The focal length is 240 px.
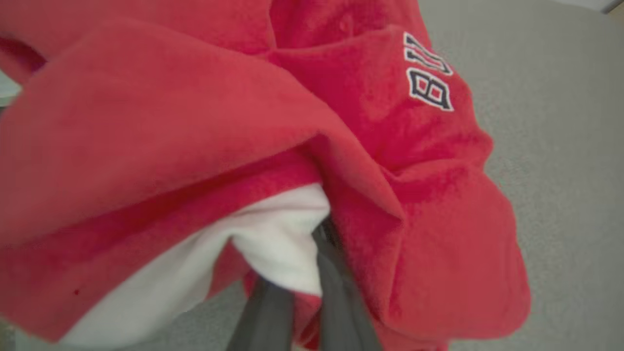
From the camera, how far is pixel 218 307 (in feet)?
0.368

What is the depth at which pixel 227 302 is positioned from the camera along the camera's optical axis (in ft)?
0.369

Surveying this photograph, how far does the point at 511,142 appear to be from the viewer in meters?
0.156

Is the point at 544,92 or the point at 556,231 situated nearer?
the point at 556,231

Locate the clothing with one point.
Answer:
[380, 146]

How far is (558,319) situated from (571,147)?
0.123 meters

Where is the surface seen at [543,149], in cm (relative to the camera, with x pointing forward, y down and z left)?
(15.9, -3.2, -16.5)

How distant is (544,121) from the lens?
16.8 centimetres

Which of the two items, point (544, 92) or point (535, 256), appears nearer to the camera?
point (535, 256)

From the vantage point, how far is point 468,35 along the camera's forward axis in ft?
0.609

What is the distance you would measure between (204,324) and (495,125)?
213 mm

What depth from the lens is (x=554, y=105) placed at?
176 millimetres

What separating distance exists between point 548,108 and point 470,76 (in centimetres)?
7.0

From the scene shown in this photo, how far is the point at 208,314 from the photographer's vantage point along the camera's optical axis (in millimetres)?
111

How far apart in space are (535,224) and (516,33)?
181 millimetres

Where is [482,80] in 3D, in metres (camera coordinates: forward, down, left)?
(0.170, -0.085, -0.129)

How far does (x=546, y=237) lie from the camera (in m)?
0.139
